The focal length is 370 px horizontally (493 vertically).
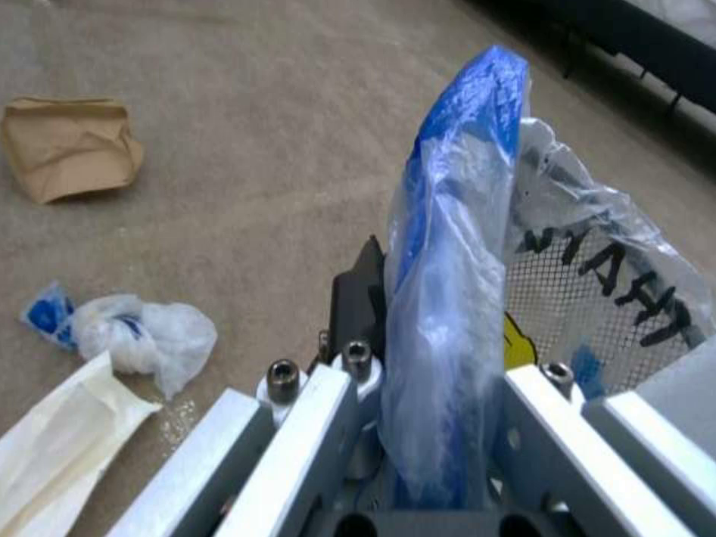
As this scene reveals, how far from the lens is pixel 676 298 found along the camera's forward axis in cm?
17.3

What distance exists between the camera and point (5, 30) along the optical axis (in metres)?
0.688

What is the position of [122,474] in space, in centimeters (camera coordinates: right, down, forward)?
(-22.1, 14.5, 34.4)

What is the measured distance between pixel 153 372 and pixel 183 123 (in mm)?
426

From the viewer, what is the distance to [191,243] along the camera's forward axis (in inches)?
20.97

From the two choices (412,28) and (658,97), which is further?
(658,97)

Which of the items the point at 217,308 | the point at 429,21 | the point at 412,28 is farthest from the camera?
the point at 429,21

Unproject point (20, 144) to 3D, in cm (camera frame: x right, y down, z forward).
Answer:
(-43.3, -12.0, 47.0)

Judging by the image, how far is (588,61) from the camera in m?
2.456

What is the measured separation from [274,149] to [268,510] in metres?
0.717

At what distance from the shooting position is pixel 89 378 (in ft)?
1.111

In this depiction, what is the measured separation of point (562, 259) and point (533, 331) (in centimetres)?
3.6

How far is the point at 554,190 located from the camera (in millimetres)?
174

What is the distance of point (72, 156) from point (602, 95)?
7.717ft

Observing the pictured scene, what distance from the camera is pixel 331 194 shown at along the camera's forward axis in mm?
705

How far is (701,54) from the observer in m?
1.576

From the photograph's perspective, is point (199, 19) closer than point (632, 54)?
Yes
